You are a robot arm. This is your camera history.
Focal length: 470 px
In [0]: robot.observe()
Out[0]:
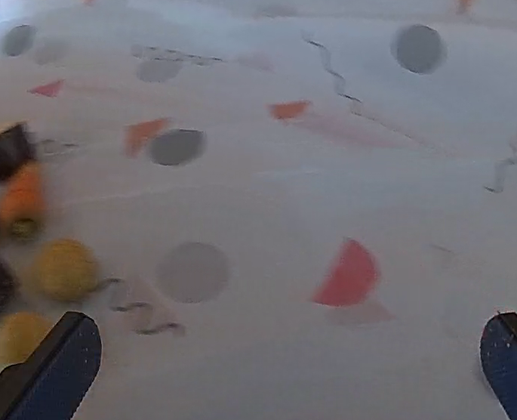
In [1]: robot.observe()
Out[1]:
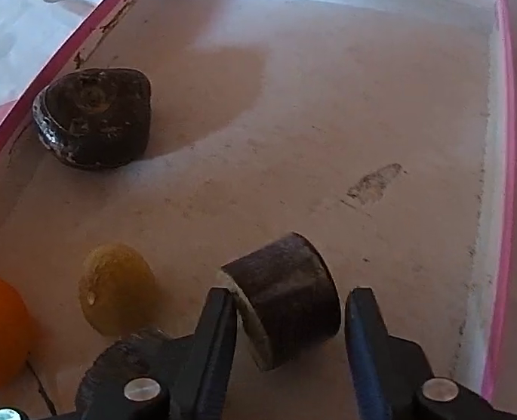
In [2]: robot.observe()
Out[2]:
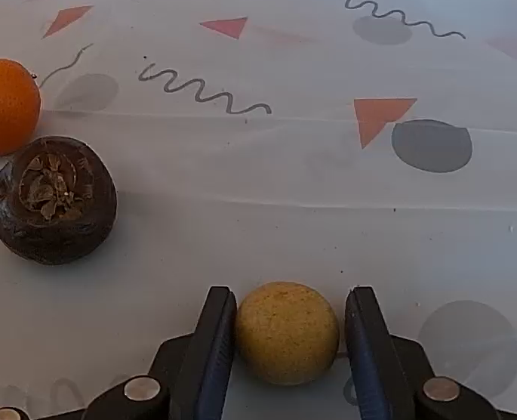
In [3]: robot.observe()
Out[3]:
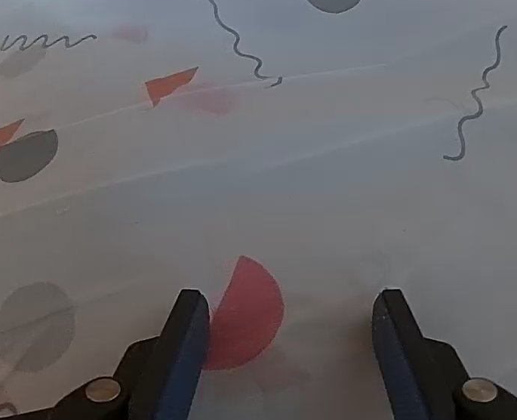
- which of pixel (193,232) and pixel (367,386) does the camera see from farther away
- pixel (193,232)
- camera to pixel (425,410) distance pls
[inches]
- around 2.9 inches
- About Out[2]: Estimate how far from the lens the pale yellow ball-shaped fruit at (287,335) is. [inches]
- around 4.0 inches
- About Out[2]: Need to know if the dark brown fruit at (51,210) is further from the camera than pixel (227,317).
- yes
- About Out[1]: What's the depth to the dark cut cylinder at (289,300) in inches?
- around 4.5 inches
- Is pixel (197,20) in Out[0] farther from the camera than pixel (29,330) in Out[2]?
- yes
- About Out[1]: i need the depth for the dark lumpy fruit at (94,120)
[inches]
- around 6.5 inches
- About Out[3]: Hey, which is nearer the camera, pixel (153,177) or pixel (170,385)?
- pixel (170,385)
